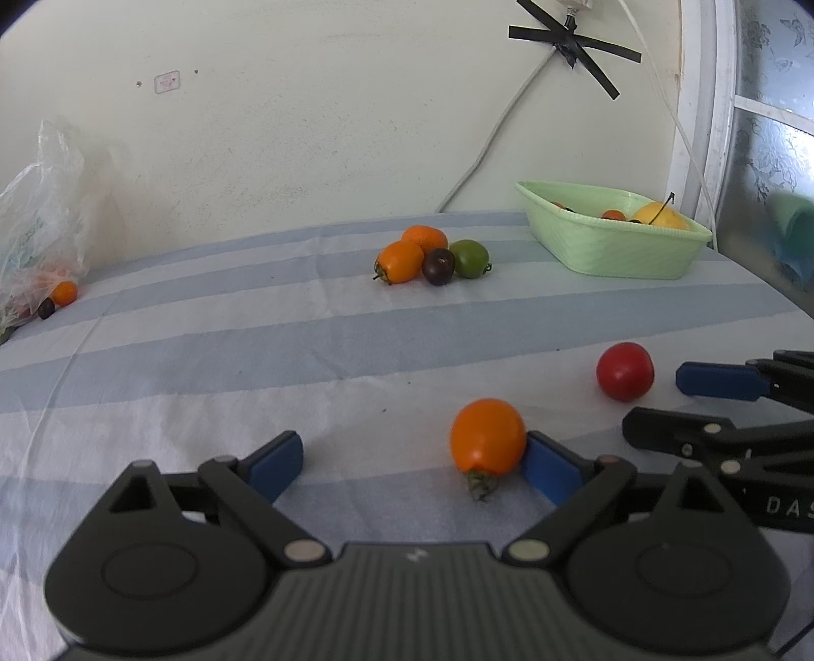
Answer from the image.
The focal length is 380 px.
Suppose the red fruit at (x=626, y=372) gets flicked horizontally so it crosses the whole picture before leaving. Does it go left or right?
Left
If the image is rotated 180 degrees, which side of the orange tomato at (x=400, y=262) does the red fruit at (x=626, y=372) end up on: right or left?
Left
In top-left-origin pixel coordinates, would checking whether the y of the red fruit at (x=626, y=372) is below the y of the orange fruit at (x=428, y=237) numerically return true?
No
If the true camera distance of the red fruit at (x=626, y=372) were mistakenly recorded as the distance of the yellow fruit at (x=668, y=219), would the recorded value for the yellow fruit at (x=668, y=219) be too low or too high?
Too low
After mirroring the image horizontally, which of the two has the smaller x coordinate, the orange fruit at (x=428, y=237) or the yellow fruit at (x=668, y=219)?
The yellow fruit
